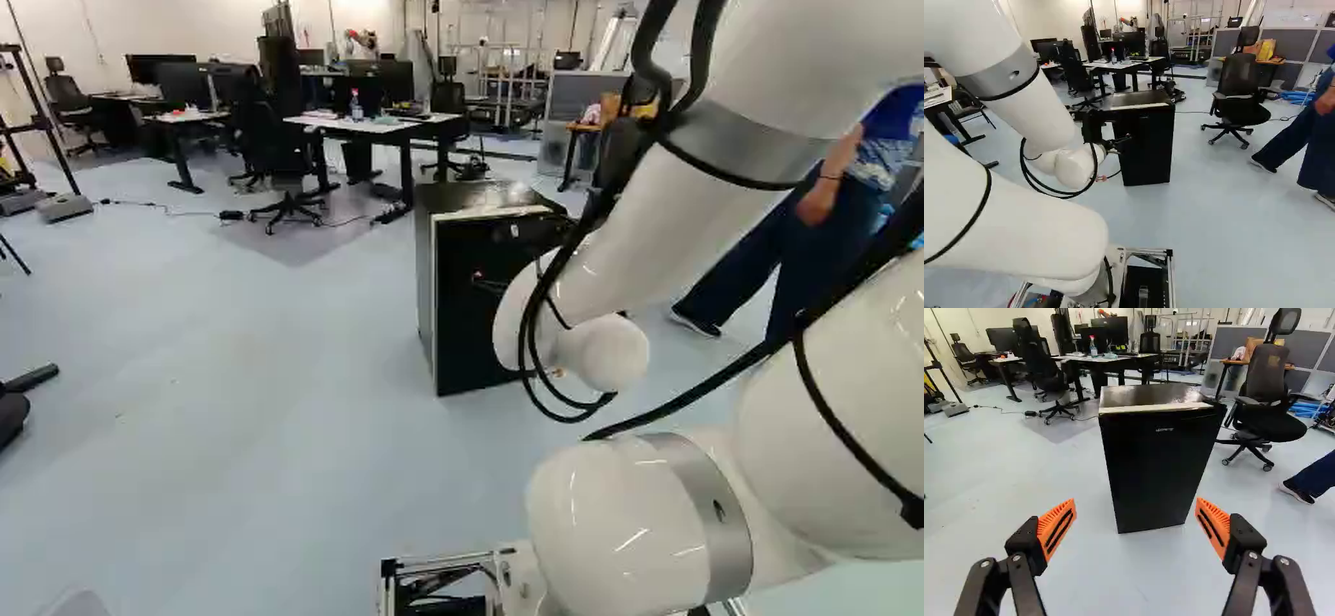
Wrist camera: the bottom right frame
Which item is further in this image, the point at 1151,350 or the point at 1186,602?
the point at 1151,350

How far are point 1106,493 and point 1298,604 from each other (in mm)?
1229

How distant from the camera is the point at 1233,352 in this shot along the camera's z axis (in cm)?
264.1

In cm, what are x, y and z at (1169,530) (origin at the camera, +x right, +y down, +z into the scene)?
(22.4, 40.7, 100.9)

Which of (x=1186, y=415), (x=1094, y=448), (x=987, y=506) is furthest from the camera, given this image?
(x=1094, y=448)

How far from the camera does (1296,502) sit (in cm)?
119.0

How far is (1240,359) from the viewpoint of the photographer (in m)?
2.492

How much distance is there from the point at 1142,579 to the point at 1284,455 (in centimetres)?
197.1

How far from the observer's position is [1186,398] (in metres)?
0.623

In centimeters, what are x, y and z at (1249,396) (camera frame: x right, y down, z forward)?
(101.8, -64.7, 134.5)

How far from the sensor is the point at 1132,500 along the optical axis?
79.3 centimetres

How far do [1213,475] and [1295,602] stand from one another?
147.6cm

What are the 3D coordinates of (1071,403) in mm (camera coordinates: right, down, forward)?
(-1215, -1238, 2879)

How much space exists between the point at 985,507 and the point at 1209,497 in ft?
5.800

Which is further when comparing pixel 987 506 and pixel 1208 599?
pixel 987 506

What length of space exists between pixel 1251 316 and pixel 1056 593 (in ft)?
16.229

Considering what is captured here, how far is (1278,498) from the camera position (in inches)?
47.70

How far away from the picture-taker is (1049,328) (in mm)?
4924

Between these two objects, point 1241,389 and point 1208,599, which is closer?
point 1208,599

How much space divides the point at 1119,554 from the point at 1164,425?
770mm

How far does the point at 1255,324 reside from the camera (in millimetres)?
2861

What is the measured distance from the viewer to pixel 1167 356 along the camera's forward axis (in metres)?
5.019

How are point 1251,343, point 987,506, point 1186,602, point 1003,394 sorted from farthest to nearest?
1. point 1003,394
2. point 1251,343
3. point 987,506
4. point 1186,602
